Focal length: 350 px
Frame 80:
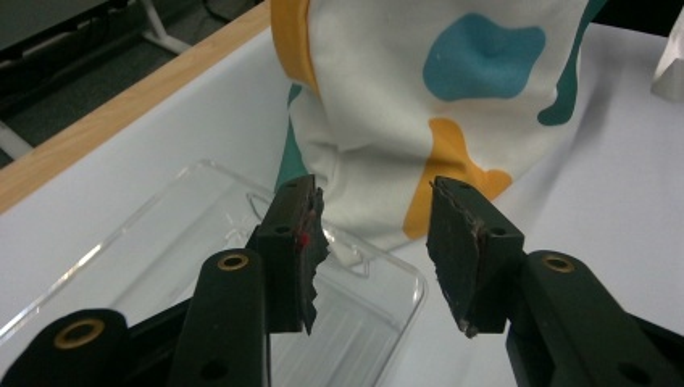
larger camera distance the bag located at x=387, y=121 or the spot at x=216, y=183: the spot at x=216, y=183
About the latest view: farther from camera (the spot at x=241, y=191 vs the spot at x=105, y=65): the spot at x=105, y=65
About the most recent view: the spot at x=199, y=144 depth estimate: 33.7 centimeters
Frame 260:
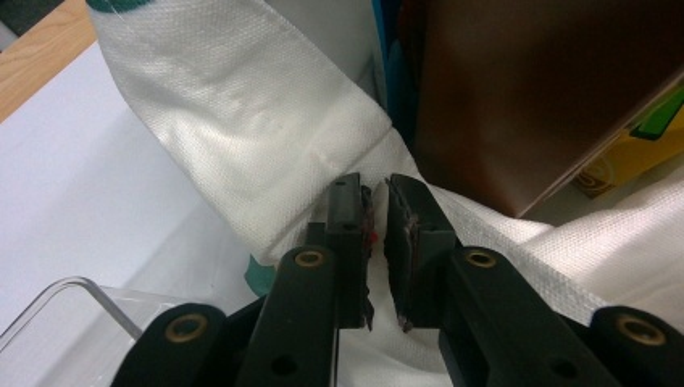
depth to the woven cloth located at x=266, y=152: 11.7 centimeters
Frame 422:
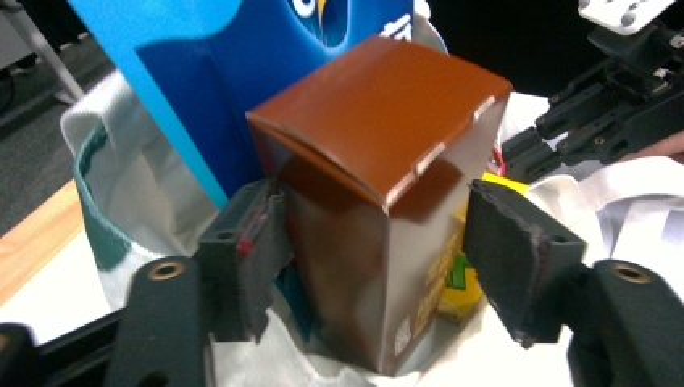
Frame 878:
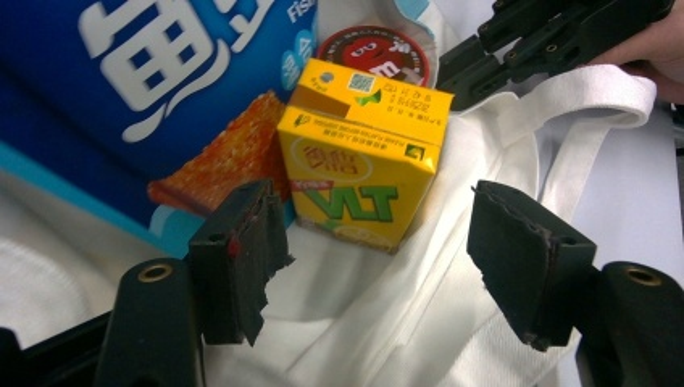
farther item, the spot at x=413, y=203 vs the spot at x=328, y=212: the spot at x=328, y=212
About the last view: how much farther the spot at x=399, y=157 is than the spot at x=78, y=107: 4.2 centimeters
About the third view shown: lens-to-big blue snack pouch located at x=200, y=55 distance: 8.9 centimeters
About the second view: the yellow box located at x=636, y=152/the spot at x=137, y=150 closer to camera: the yellow box located at x=636, y=152
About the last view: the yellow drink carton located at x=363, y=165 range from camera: 14.1 centimeters
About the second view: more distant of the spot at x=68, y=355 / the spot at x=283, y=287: the spot at x=68, y=355
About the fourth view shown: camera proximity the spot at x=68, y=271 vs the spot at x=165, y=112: the spot at x=165, y=112
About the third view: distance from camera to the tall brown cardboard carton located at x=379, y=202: 8.7 centimeters
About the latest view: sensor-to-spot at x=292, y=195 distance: 18.7 centimeters
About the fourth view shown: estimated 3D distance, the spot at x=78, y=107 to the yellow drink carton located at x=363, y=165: 9.3 centimeters
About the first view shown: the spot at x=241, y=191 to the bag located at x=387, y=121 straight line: 15.4 centimeters
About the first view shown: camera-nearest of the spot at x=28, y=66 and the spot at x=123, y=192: the spot at x=123, y=192
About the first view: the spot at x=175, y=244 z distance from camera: 27.2 centimeters
